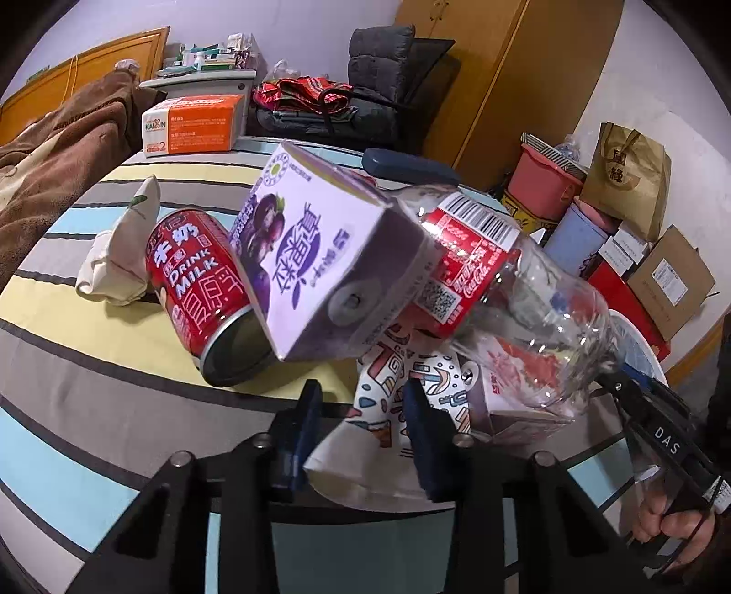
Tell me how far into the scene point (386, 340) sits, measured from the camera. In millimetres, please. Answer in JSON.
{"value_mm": 111}
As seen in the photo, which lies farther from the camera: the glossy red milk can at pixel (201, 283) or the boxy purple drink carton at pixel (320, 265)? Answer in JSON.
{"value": "glossy red milk can"}
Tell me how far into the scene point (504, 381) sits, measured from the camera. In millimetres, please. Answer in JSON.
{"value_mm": 118}
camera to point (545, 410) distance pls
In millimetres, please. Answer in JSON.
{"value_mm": 113}
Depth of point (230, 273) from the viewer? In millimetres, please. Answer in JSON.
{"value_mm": 96}
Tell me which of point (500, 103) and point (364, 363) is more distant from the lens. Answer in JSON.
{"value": "point (500, 103)"}
